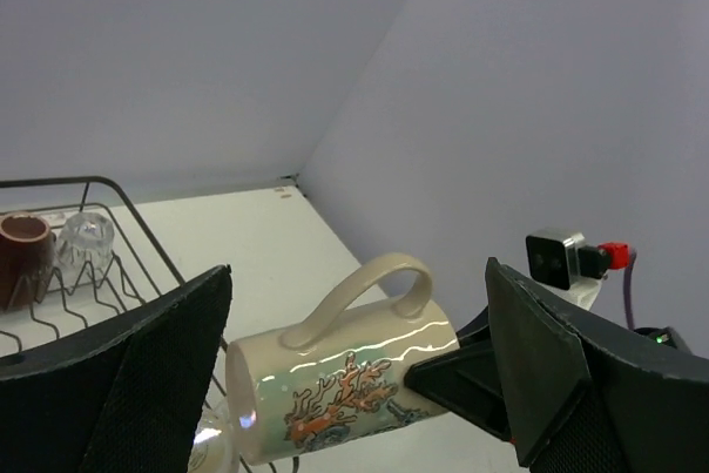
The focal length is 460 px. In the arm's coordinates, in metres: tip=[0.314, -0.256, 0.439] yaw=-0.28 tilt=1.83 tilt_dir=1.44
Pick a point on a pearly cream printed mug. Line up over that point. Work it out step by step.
Pearly cream printed mug: at (314, 384)
Where the gripper would land: below the image
Offset right in the image ≈ 0.037 m
Offset up in the image ≈ 0.065 m
Image right, in the arm's axes = (cos(yaw), sin(yaw)) = (cos(-0.28), sin(-0.28)) = (0.961, -0.276)
Image up, in the arm's axes = (-sin(yaw), cos(yaw)) = (0.276, 0.961)
Move = offset right * image right + offset up * image up = 0.037 * (0.961, -0.276) + 0.065 * (0.276, 0.961) = (0.053, 0.052) m
Goal = tip + move = (0.314, -0.256) + (0.053, 0.052) = (0.367, -0.204) m
Distance to move = sqrt(0.053^2 + 0.052^2) = 0.074 m
Lined up to begin with (within 0.02 m)? 0.074 >= 0.02, so no
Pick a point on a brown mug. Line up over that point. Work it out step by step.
Brown mug: at (27, 240)
Where the gripper would land: below the image
Offset right in the image ≈ -0.205 m
Offset up in the image ≈ 0.253 m
Image right, in the arm's axes = (cos(yaw), sin(yaw)) = (cos(-0.28), sin(-0.28)) = (0.961, -0.276)
Image up, in the arm's axes = (-sin(yaw), cos(yaw)) = (0.276, 0.961)
Move = offset right * image right + offset up * image up = -0.205 * (0.961, -0.276) + 0.253 * (0.276, 0.961) = (-0.127, 0.300) m
Goal = tip + move = (0.314, -0.256) + (-0.127, 0.300) = (0.187, 0.044) m
Distance to move = sqrt((-0.127)^2 + 0.300^2) = 0.326 m
Lined up to begin with (within 0.02 m)? 0.326 >= 0.02, so no
